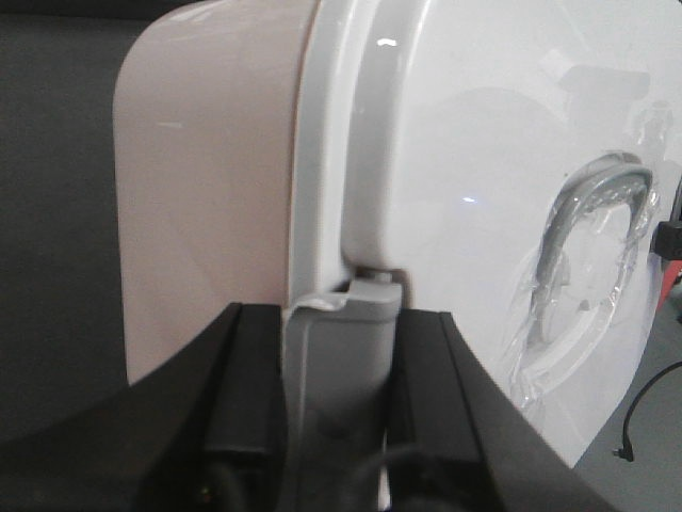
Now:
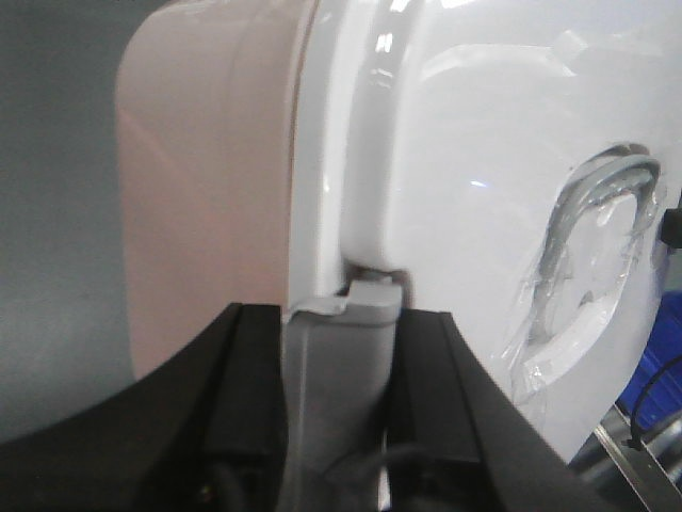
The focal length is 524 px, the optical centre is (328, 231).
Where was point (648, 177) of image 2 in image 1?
[641, 186]
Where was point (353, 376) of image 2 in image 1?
[354, 372]
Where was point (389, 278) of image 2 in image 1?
[389, 277]
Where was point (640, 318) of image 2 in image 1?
[636, 326]
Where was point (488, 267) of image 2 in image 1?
[486, 269]
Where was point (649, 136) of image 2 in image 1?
[640, 146]
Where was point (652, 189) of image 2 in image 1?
[645, 199]
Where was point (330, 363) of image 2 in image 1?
[331, 359]
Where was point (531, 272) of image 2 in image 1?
[528, 277]
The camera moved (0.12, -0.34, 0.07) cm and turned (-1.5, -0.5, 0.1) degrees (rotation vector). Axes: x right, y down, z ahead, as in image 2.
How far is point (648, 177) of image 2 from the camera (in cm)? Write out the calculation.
Same point in image 1: (641, 186)
Lens distortion: small
Corrected for the turn = (641, 186) rotated by (1.5, 0.5, -0.1) degrees = (648, 171)
Parallax in y = 171 - 177 = -6 px, too small to triangulate
Depth by eye ≈ 21.9 cm
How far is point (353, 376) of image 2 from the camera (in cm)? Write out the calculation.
Same point in image 1: (354, 372)
Lens distortion: small
Corrected for the turn = (354, 372) rotated by (1.5, 0.5, -0.1) degrees = (359, 357)
Parallax in y = 357 - 376 = -19 px
Pixels from centre = 357 - 231 = 126 px
Depth = (focal length × move down - pixels from centre × move ahead) / parallax = (524 × (-0.34) - 126 × 0.07) / (-19) = (-178.16 - 8.82) / (-19) = -186.98 / (-19) = 9.8 cm
